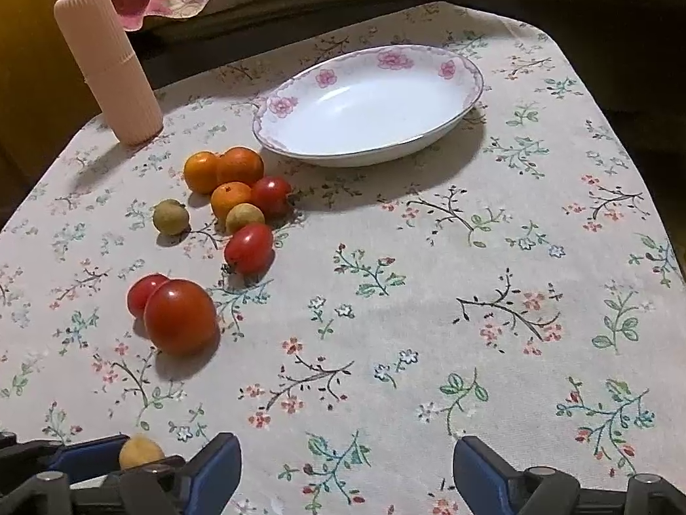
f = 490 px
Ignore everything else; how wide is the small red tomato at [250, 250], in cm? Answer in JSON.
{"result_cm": 3.0}

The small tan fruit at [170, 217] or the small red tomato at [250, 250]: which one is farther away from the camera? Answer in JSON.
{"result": "small tan fruit"}

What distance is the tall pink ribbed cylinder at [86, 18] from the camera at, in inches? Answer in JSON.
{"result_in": 13.7}

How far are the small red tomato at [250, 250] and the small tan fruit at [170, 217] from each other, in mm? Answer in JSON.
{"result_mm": 90}

